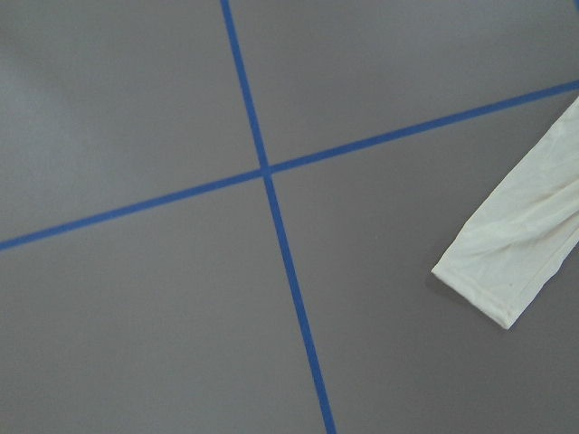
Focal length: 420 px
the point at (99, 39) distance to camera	52.8 cm.
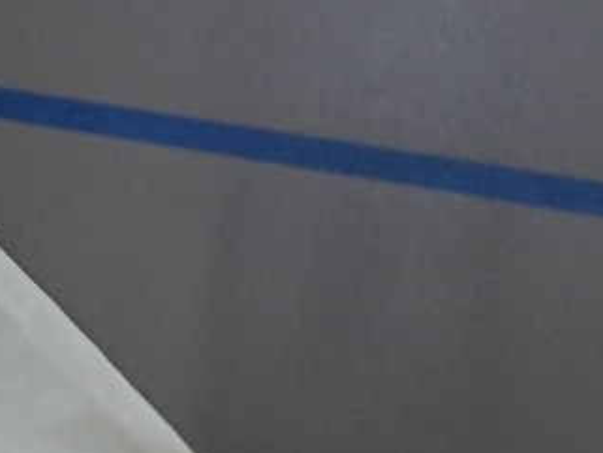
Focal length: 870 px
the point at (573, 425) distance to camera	21.4 cm.
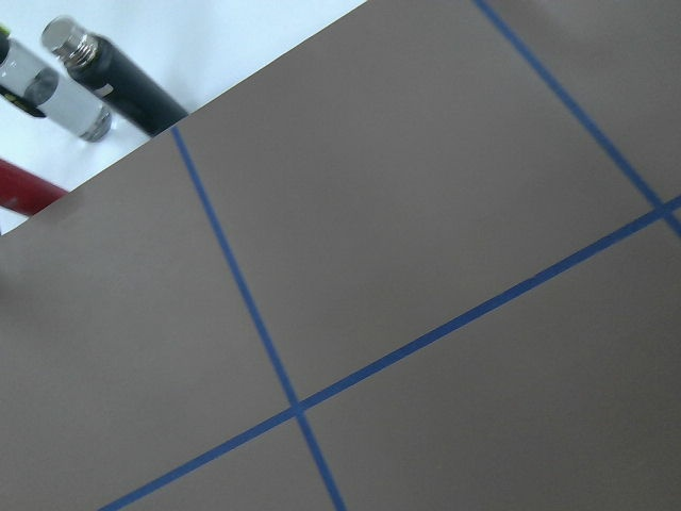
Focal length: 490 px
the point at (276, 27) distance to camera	77.7 cm.
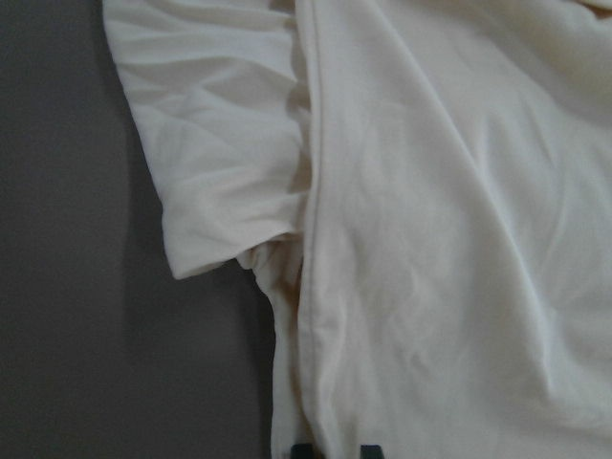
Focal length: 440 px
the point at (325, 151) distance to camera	16.1 cm.
